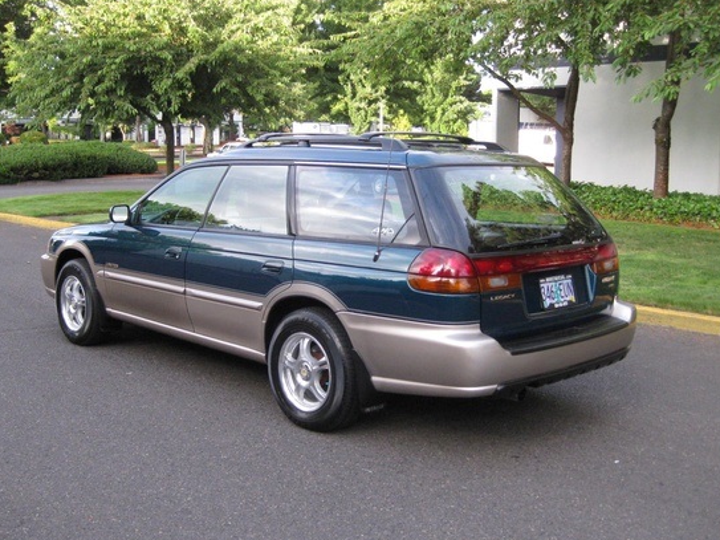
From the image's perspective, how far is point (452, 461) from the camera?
15.0 ft

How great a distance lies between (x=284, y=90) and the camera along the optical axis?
2029cm

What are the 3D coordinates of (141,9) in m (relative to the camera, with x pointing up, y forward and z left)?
(5.58, 18.11, 4.69)

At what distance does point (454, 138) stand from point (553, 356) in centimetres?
183

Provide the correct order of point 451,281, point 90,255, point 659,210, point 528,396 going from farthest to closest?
point 659,210 > point 90,255 > point 528,396 > point 451,281

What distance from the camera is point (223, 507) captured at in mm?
3949

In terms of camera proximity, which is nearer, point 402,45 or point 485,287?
point 485,287

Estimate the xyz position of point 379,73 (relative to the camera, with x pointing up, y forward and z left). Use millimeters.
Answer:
(3878, 16731, -392)

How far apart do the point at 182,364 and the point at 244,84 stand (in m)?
14.2

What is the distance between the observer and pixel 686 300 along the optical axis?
27.1 ft

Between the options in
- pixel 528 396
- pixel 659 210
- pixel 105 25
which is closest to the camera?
pixel 528 396

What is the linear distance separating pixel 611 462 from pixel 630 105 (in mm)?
15509

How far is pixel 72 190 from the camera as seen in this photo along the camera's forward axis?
2603cm

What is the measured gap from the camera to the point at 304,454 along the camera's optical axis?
4.65 meters

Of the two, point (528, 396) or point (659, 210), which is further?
point (659, 210)

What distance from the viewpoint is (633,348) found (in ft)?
23.2

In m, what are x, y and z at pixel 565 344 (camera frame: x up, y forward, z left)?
(-0.41, 4.74, -1.15)

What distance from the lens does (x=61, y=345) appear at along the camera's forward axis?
702 centimetres

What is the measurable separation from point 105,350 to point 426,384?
341 centimetres

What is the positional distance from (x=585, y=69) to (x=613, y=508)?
10.8m

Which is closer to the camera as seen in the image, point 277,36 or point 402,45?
point 402,45

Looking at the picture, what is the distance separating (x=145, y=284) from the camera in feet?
20.5

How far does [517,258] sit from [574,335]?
0.61 meters
